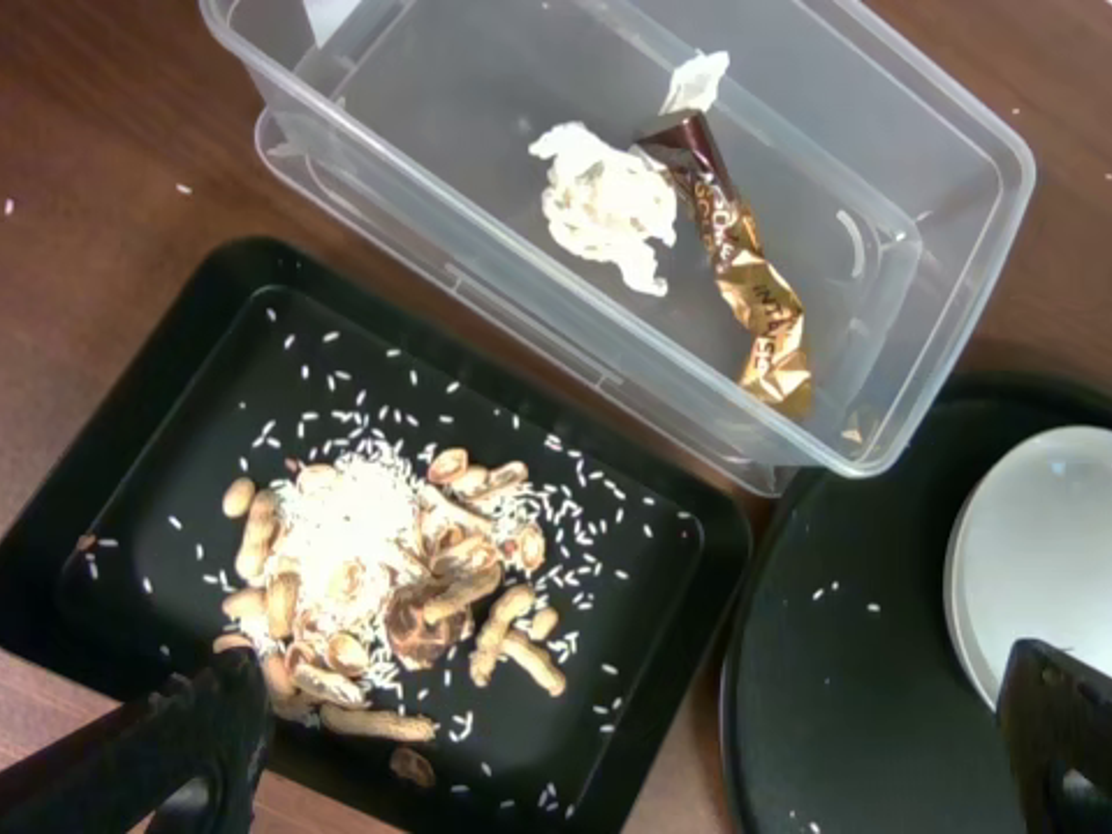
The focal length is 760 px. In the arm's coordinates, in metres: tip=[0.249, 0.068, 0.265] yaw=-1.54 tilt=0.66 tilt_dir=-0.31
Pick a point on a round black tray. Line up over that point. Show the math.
Round black tray: at (862, 751)
Where the gripper would land: (495, 578)
Error right in the image ≈ 0.194 m
Error up in the image ≈ -0.091 m
Image right, in the arm's axes = (cos(yaw), sin(yaw)) = (cos(-1.54), sin(-1.54)) = (0.031, -1.000)
Image up, in the arm's axes = (-sin(yaw), cos(yaw)) = (1.000, 0.031)
Move = error right · image right + error up · image up = 0.194 · (0.031, -1.000) + (-0.091) · (1.000, 0.031) = (-0.085, -0.197) m
Goal = tip + move = (0.249, 0.068) + (-0.085, -0.197) = (0.164, -0.129) m
Distance to move = √((-0.085)² + (-0.197)²) = 0.215 m
Lined up to begin with (within 0.02 m)? 0.215 ≥ 0.02, so no
